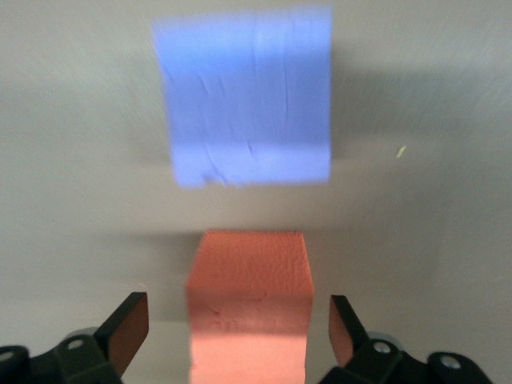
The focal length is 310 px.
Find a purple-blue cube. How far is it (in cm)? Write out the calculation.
Location: (246, 76)
Endpoints: (165, 101), (330, 94)
Size in pixels = sqrt((330 - 165)^2 + (101 - 94)^2) = 165 px
Real size ≈ 6.0 cm
Distance from the camera = focal length * real size / size in pixels = 310 * 6.0 / 165 = 11.3 cm
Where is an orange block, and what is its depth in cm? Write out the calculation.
Location: (250, 284)
Endpoints: (188, 307), (311, 307)
Size in pixels = 311 - 188 = 123 px
Real size ≈ 5.6 cm
Distance from the camera = focal length * real size / size in pixels = 310 * 5.6 / 123 = 14.1 cm
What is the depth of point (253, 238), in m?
0.184
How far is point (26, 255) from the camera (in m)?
0.203
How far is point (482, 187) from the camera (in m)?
0.180
